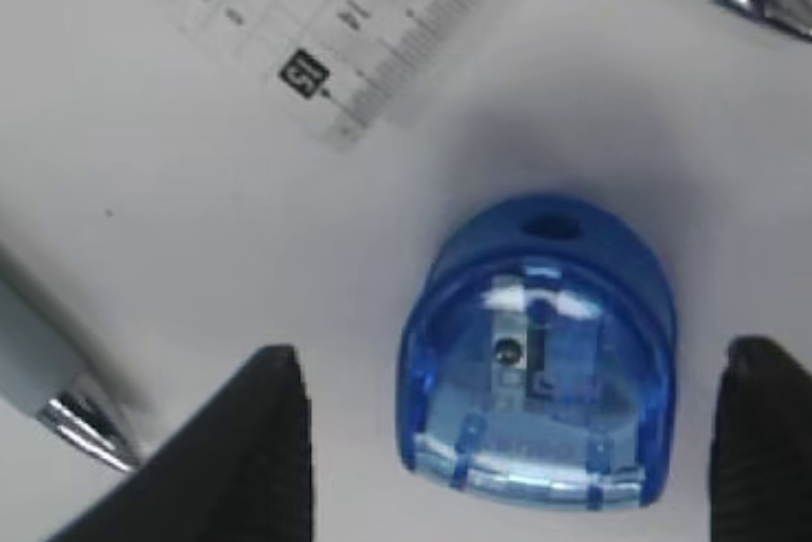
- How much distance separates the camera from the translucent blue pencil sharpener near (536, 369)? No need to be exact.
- 14 cm
